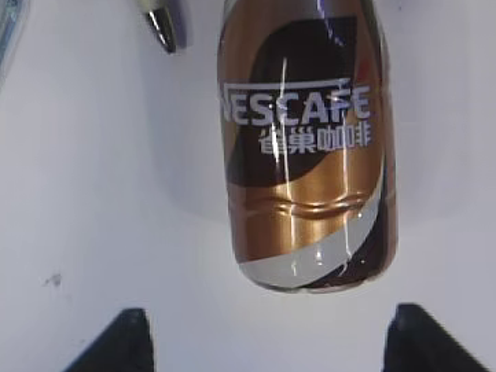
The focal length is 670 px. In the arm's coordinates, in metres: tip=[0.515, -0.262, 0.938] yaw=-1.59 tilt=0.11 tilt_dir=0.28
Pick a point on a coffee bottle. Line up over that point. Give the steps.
Coffee bottle: at (304, 100)
Going straight down, the gripper lands at: (268, 172)
Gap right in the picture ≈ 0.011 m
Gap up in the picture ≈ 0.022 m
Picture right, in the arm's axes = (cos(yaw), sin(yaw)) = (cos(-1.59), sin(-1.59)) = (-0.019, -1.000)
Picture up, in the arm's axes = (-sin(yaw), cos(yaw)) = (1.000, -0.019)
Move = gap right × picture right + gap up × picture up = 0.011 × (-0.019, -1.000) + 0.022 × (1.000, -0.019) = (0.022, -0.011) m
New position = tip + move = (0.515, -0.262) + (0.022, -0.011) = (0.537, -0.273) m
Length of the move = √(0.022² + (-0.011)²) = 0.025 m
Already lined up (within 0.02 m)? 0.025 ≥ 0.02, so no
